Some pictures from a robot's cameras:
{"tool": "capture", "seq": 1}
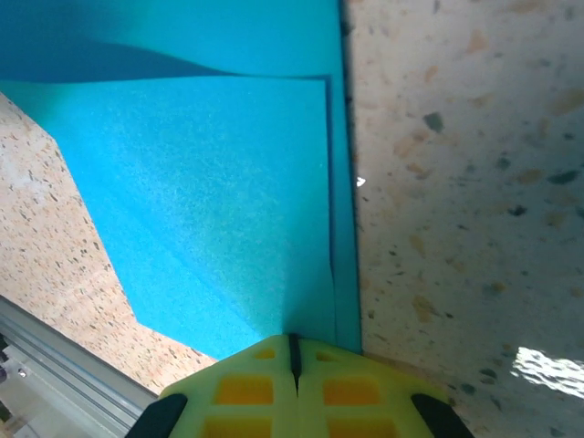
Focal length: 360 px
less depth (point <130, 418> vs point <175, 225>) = Point <175, 225>.
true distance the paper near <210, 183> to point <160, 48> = 1.1 inches.
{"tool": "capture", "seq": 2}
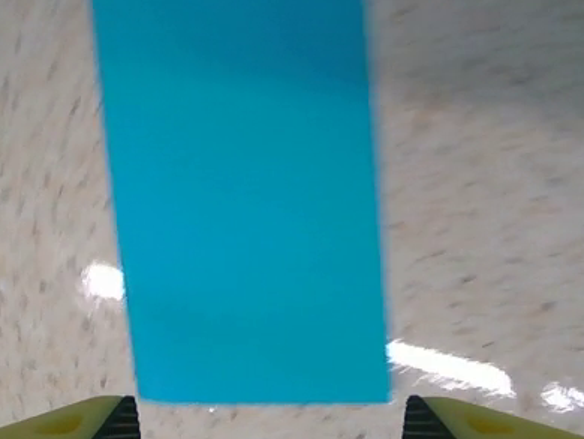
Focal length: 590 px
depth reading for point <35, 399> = 9.6 inches.
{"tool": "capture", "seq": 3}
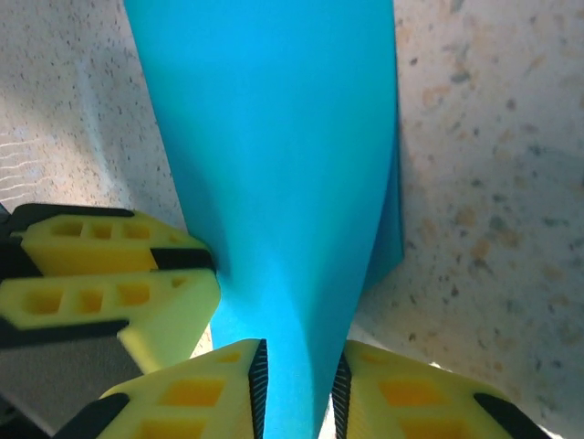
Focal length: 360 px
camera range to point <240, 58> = 3.7 inches.
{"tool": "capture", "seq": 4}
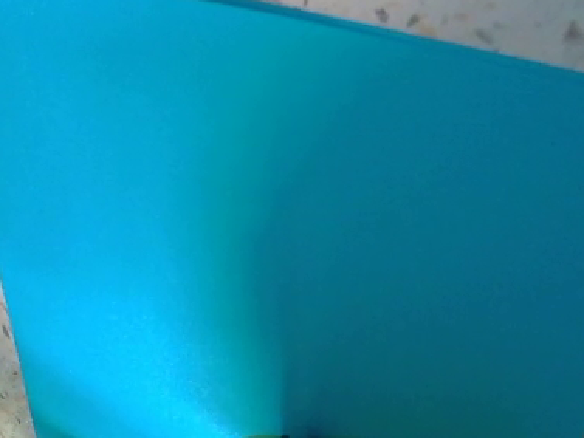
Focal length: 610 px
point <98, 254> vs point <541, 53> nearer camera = Point <541, 53>.
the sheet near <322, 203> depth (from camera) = 2.8 inches.
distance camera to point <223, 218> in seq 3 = 4.9 inches.
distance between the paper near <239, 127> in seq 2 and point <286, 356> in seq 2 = 3.3 inches.
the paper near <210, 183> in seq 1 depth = 3.1 inches.
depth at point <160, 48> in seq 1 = 2.7 inches.
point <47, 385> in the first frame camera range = 12.5 inches.
